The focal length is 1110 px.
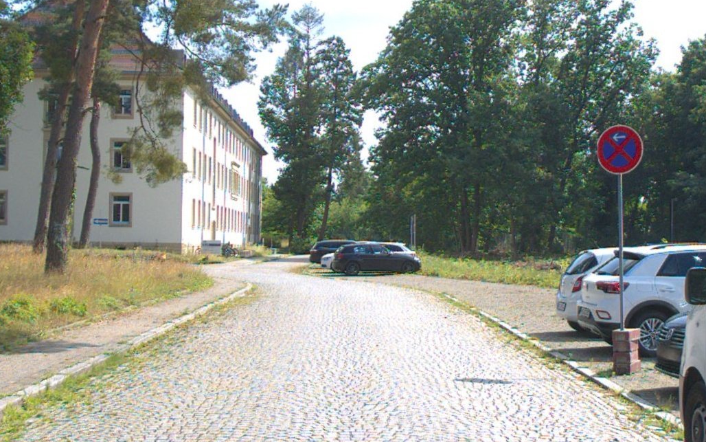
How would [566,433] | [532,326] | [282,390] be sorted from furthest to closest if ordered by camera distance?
[532,326]
[282,390]
[566,433]

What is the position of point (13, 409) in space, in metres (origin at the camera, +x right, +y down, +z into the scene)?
(-3.03, 1.61, 10.04)

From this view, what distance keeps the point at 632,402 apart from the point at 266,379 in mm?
4023

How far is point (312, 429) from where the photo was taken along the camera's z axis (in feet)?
29.3

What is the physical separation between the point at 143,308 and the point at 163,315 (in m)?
1.85

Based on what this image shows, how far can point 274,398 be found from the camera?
1087 cm

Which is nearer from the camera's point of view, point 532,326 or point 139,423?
point 139,423

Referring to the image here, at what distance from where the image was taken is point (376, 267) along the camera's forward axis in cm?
5267

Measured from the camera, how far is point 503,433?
364 inches

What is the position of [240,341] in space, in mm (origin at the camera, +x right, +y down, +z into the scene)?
(-1722, 1755, 17033)

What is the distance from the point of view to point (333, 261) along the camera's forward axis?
55830 mm

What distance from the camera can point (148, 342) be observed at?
55.5 feet

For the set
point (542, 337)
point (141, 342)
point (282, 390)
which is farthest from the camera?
point (542, 337)

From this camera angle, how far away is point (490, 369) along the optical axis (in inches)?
541

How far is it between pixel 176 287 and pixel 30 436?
21035 millimetres

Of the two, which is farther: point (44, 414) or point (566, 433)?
point (44, 414)

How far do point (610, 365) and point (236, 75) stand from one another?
112 ft

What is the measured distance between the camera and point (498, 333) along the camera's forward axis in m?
19.9

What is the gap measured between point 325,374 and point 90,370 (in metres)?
2.73

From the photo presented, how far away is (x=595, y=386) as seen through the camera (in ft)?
42.1

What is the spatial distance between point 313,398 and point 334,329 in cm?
807

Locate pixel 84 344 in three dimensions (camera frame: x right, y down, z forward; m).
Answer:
(-3.80, 1.67, 15.89)

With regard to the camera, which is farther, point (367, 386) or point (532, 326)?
point (532, 326)
